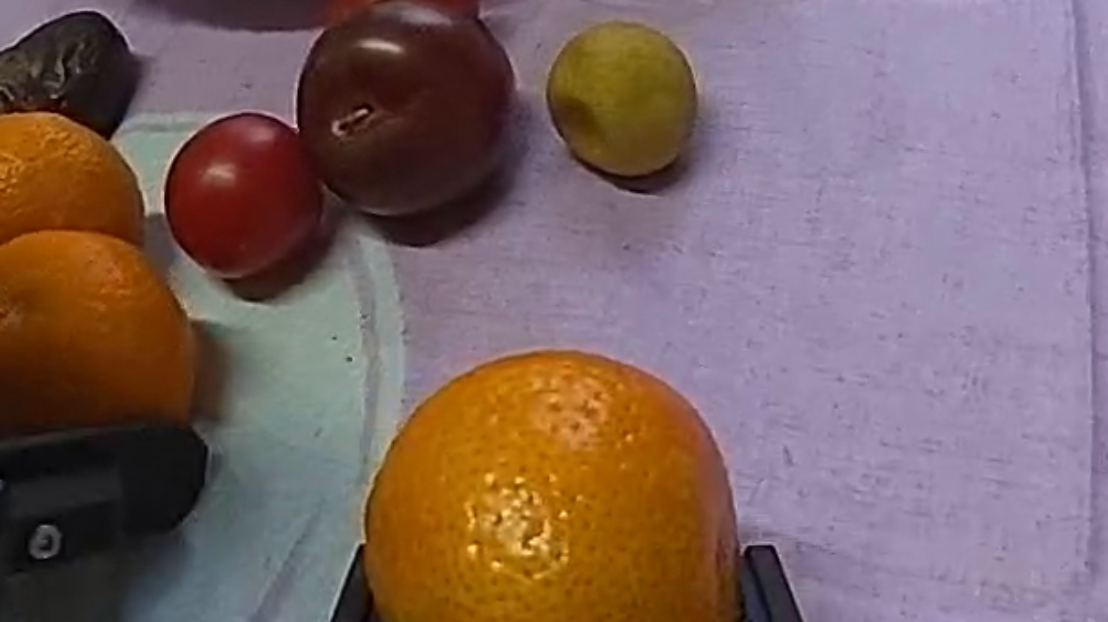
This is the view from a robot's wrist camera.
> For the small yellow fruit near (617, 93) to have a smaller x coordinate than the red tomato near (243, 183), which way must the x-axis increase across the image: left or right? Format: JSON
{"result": "left"}
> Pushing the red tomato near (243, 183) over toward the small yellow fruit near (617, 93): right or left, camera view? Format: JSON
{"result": "right"}
